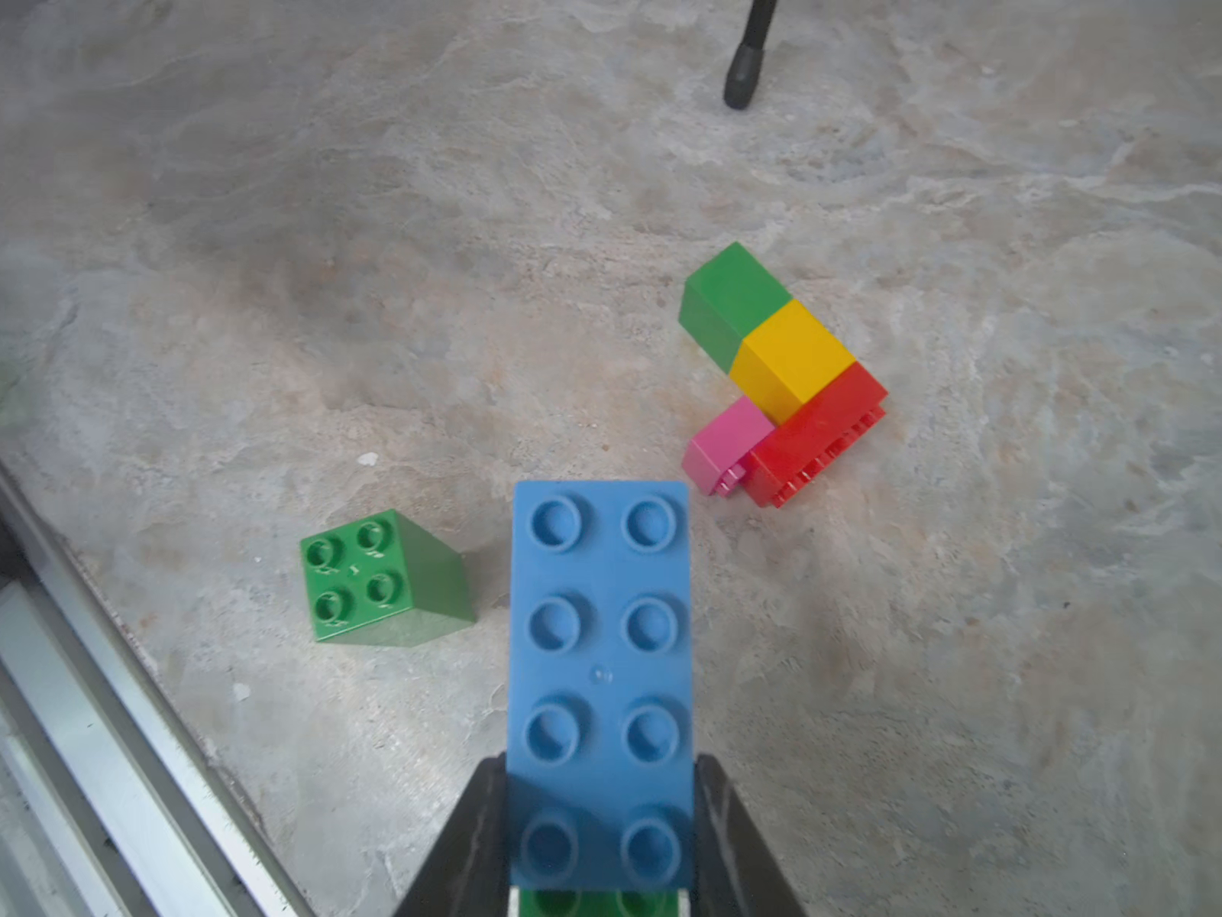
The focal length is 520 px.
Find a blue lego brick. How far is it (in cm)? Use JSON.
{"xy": [602, 555], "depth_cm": 9.4}
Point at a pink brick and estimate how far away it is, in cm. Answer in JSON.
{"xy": [740, 428], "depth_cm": 22.3}
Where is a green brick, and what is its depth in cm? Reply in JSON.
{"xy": [383, 578], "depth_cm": 16.3}
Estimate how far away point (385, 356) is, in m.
0.274
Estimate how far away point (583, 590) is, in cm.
9.4
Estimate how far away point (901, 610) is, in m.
0.229
